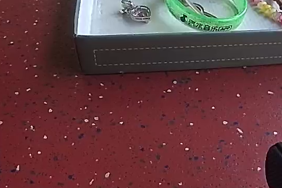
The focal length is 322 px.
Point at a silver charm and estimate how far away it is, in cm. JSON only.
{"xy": [134, 10], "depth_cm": 27.8}
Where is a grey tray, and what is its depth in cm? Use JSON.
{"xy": [231, 54], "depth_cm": 22.5}
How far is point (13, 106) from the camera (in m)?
0.22
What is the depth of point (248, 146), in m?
0.18
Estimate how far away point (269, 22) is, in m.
0.27
